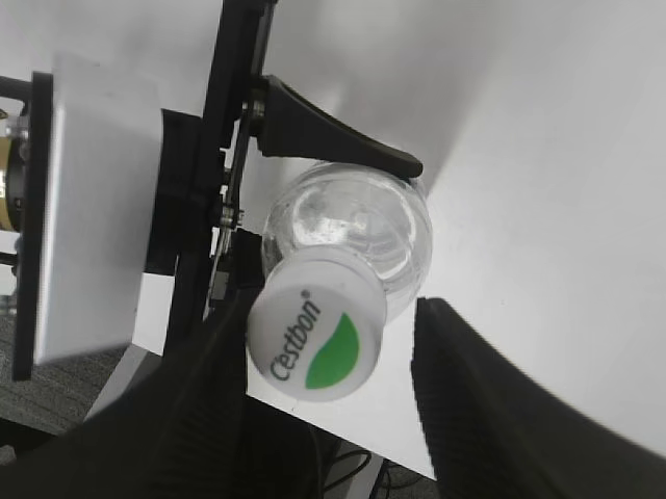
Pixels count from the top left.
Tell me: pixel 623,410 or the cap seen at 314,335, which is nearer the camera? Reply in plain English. Of pixel 623,410 and the cap seen at 314,335, the one in front from the camera's view is the cap seen at 314,335.
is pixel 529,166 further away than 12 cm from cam yes
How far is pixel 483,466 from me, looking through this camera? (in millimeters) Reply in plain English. Pixel 483,466 appears at a camera distance of 74 mm.
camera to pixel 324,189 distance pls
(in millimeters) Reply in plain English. The range from the camera to pixel 324,189 is 170 mm.
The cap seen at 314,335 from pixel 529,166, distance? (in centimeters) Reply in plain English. The distance from the cap seen at 314,335 to pixel 529,166 is 19.2 cm.
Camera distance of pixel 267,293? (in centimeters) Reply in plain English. The estimated depth of pixel 267,293 from the camera is 11.5 cm.
